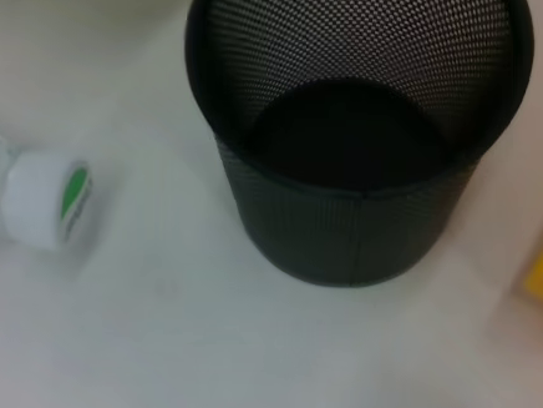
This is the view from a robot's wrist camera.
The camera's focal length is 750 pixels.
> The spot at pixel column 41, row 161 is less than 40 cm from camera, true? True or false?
True
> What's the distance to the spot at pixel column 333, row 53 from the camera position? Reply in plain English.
Measured from the camera, the spot at pixel column 333, row 53 is 0.266 m away.
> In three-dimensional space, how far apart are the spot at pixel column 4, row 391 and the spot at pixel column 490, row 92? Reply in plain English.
The distance of the spot at pixel column 4, row 391 from the spot at pixel column 490, row 92 is about 0.188 m.
